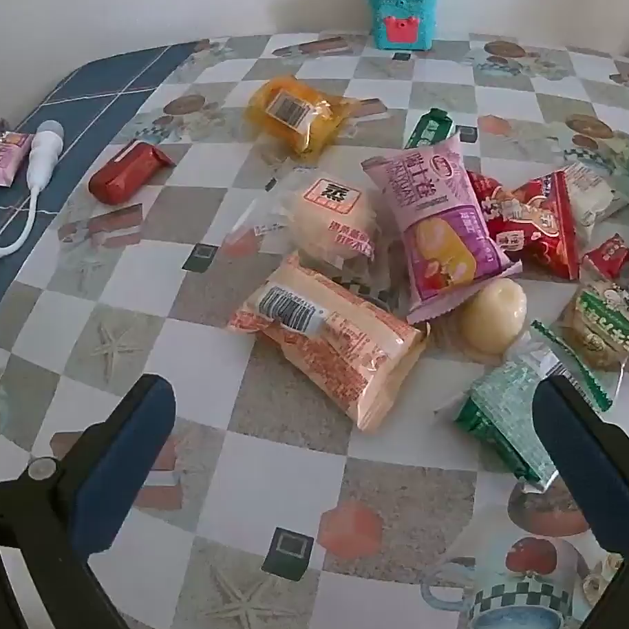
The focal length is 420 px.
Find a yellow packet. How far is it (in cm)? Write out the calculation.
Location: (293, 112)
Edges: (279, 138), (311, 87)
Apparent span = √((311 − 279)² + (138 − 87)²) = 60 px
Real span ≈ 4.9 cm
Distance = focal length × real span / apparent span = 420 × 4.9 / 60 = 34.3 cm
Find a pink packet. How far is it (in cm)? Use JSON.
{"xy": [454, 254], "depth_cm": 21.4}
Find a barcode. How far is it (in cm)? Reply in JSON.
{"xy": [297, 314], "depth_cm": 21.1}
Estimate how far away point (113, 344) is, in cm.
24.5
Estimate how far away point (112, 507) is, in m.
0.064
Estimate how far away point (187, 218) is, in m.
0.313
